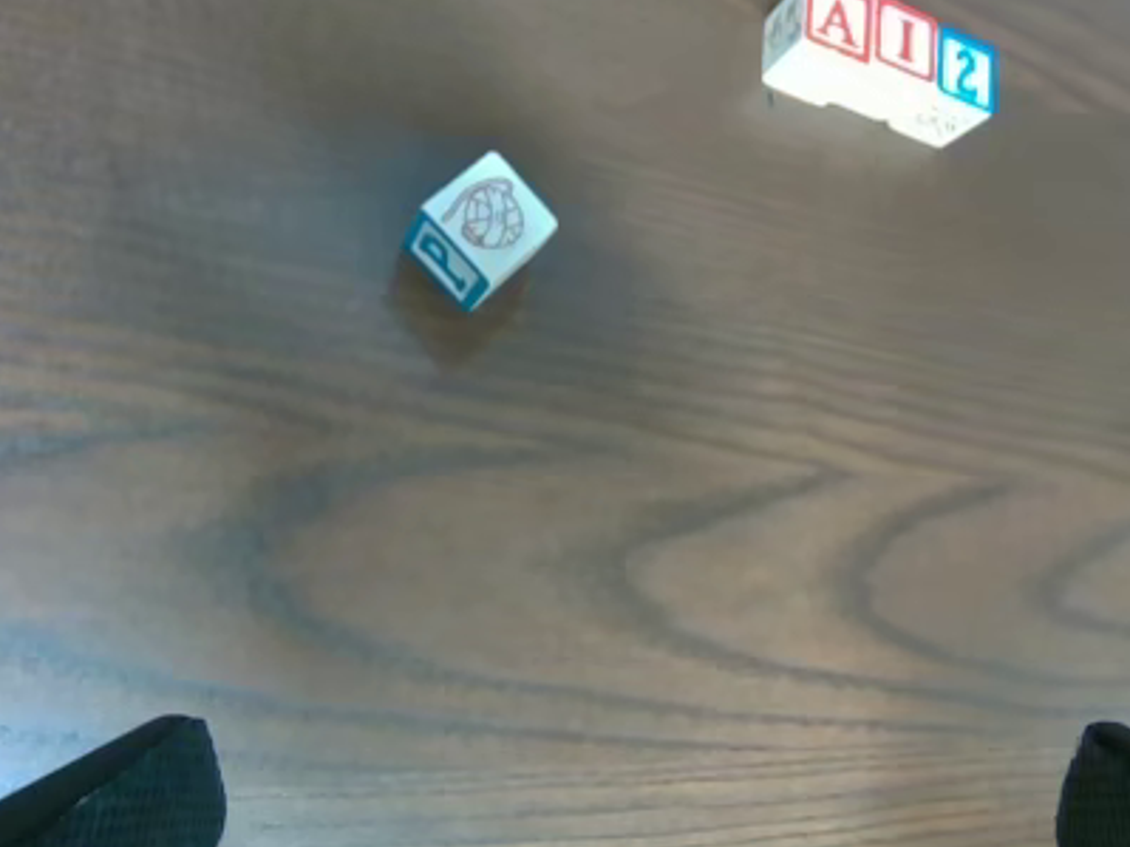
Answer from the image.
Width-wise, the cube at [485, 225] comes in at 4.0 centimeters.
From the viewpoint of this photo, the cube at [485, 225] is 26.7 centimeters away.
